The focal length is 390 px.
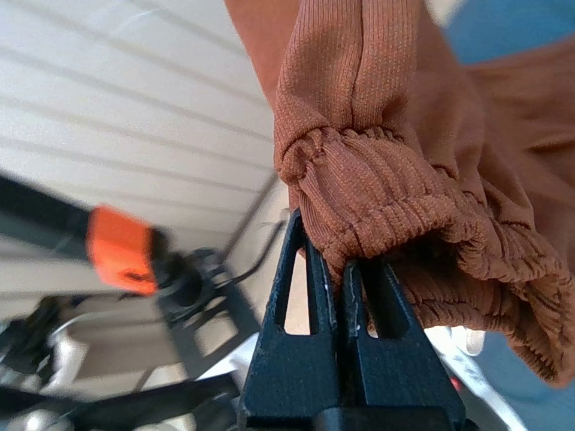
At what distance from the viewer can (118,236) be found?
1.861 ft

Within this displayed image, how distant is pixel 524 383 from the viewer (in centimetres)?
42.0

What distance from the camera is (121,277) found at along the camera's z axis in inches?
22.77

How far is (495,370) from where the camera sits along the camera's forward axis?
45.2 cm

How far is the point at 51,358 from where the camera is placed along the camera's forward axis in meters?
1.305

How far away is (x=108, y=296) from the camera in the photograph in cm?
166.0

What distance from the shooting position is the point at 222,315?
68.5 centimetres

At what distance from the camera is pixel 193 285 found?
2.249 ft
